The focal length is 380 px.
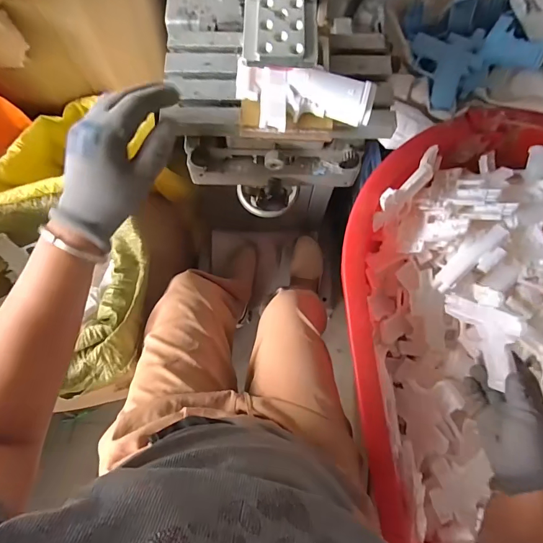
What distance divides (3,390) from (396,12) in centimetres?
81.4

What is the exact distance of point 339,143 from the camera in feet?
1.35

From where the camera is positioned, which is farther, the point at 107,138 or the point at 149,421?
the point at 149,421

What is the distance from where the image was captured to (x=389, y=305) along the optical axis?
738 millimetres

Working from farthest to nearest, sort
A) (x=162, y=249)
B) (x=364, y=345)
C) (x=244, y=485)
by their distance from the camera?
1. (x=162, y=249)
2. (x=364, y=345)
3. (x=244, y=485)

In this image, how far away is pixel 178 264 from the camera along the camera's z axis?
112.2cm

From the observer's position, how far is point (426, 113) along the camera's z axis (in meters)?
0.72

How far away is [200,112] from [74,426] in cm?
103.0

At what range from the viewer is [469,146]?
2.287ft

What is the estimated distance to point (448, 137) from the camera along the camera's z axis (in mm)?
682

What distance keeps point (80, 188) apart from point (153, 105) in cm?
9.6

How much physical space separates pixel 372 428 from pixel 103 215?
474mm

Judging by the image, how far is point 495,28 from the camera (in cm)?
70.1

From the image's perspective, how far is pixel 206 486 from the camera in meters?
0.27

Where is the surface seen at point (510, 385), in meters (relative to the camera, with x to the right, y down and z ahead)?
(0.280, 0.135, 0.455)

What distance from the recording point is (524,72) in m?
0.70

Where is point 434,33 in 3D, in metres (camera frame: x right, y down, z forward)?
(0.304, -0.446, 0.729)

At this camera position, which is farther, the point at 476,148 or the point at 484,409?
the point at 476,148

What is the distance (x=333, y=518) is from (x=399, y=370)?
464 mm

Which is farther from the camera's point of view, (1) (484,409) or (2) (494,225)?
(2) (494,225)

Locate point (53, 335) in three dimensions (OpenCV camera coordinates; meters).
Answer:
(-0.193, 0.057, 0.325)

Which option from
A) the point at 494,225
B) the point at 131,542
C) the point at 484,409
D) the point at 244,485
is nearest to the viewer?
the point at 131,542

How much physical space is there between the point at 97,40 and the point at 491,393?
876 millimetres
